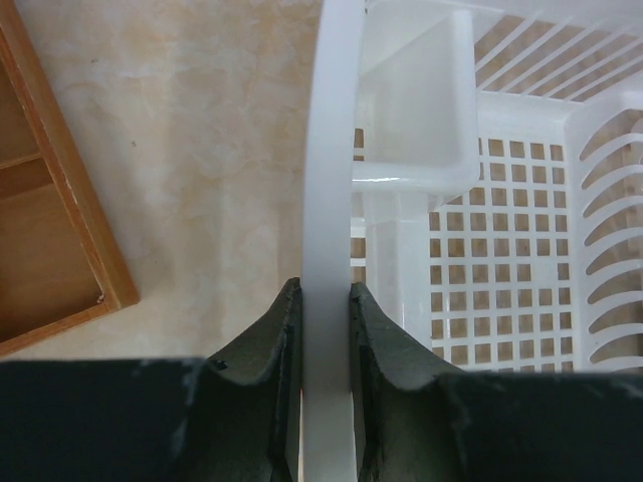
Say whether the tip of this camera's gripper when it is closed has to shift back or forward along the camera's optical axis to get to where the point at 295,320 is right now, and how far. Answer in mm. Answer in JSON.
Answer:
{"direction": "back", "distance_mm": 40}

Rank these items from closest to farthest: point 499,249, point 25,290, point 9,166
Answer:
point 9,166 < point 25,290 < point 499,249

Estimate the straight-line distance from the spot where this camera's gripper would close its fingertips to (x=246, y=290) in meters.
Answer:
0.13

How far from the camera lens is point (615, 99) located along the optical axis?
11.59 inches

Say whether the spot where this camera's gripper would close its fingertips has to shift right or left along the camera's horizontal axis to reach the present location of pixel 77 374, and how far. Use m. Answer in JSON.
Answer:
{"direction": "left", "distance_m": 0.023}

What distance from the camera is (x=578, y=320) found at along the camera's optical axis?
0.32m

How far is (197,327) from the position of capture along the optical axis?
0.25 meters

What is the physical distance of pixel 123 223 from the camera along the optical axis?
0.809 feet

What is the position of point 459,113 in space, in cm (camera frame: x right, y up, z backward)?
(6.6, 6.4, -19.5)

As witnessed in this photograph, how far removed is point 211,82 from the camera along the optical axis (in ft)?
0.87

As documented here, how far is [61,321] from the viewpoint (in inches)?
7.58

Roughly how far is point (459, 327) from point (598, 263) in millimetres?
135

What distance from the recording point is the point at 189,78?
10.29 inches

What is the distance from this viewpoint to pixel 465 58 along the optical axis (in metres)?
0.20

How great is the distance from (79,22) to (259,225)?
0.561 ft

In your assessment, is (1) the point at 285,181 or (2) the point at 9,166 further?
(1) the point at 285,181

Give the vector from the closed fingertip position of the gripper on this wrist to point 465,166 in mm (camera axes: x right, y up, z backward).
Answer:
(67, 56, -42)

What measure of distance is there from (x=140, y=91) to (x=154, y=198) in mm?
70

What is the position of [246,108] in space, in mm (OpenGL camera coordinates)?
(-55, 91, -270)

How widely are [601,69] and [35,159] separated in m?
0.34

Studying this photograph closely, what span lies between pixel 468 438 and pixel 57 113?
10.94 inches

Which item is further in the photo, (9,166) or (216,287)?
(216,287)

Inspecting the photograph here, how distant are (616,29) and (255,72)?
0.715 feet

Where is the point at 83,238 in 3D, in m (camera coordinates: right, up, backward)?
(-0.124, 0.002, -0.198)

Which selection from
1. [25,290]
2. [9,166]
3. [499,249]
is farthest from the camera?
[499,249]

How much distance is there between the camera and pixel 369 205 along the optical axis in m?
0.22

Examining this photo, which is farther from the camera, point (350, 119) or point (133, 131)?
point (133, 131)
